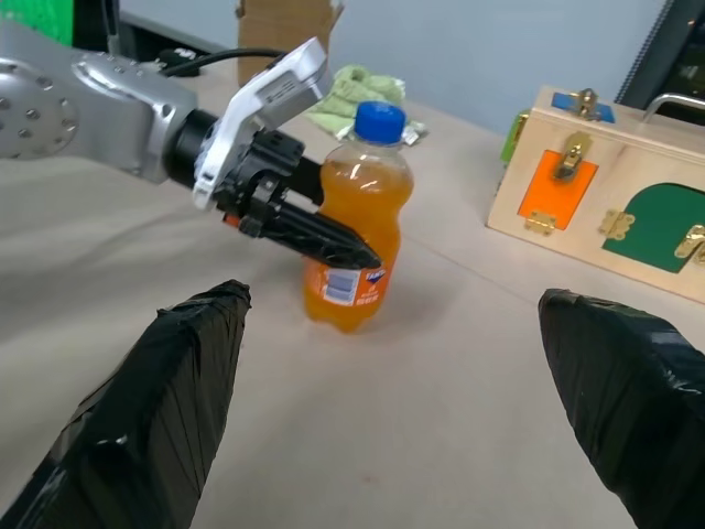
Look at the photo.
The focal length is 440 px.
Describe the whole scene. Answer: A grey robotic arm with a black gripper reaches in from the left toward a bottle of orange drink on a pale tabletop. A wooden box with small colored doors and metal latches sits to the right, and a green cloth and a piece of cardboard are in the background. Two black-wrapped gripper fingers extend into view from the bottom corners.
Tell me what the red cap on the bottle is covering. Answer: The bottle's cap is blue, not red, and it closes the top of a bottle of orange liquid.
Tell me how far into the scene the bottle at <356, 219> sits, measured from the camera. Answer in millimeters. Leave out the unit. Answer: 251
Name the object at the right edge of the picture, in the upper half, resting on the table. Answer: A wooden box with colorful latched doors
Estimate the distance from the camera to the point at <148, 163>. Answer in millimeters. Leave out the unit. Answer: 243
